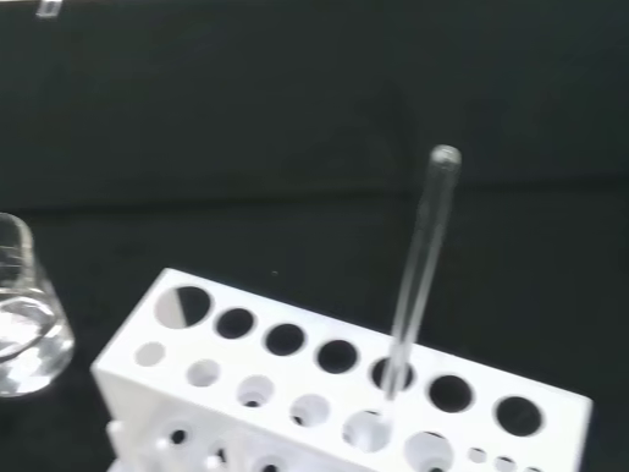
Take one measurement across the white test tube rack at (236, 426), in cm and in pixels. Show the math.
Real size ≈ 23.3 cm
Edge pixels: (103, 395), (578, 395)
Size in the image = 578 - 103 = 475 px
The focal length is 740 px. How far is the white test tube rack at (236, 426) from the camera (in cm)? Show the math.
Depth = focal length × real size / size in the image = 740 × 23.3 / 475 = 36.3 cm
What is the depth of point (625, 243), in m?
0.53
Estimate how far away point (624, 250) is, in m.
0.52
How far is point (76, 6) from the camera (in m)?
0.80
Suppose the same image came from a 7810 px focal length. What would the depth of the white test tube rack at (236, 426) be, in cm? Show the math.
Depth = focal length × real size / size in the image = 7810 × 23.3 / 475 = 383.1 cm
